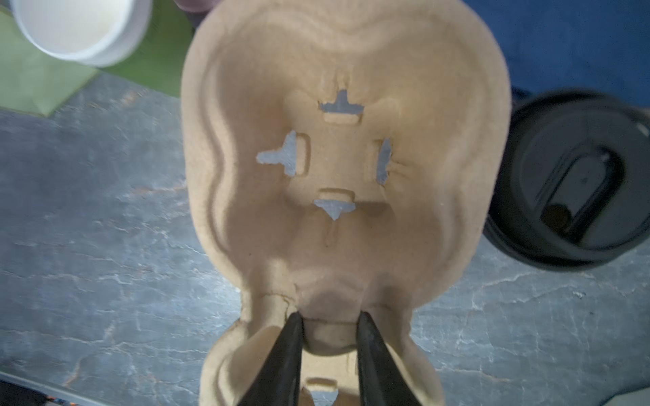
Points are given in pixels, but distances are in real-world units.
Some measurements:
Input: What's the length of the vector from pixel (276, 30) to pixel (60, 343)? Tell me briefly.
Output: Somewhere around 17.2 in.
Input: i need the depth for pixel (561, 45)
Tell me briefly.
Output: Somewhere near 6.8 in.
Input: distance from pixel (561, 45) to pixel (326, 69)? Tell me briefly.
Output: Close to 8.2 in.
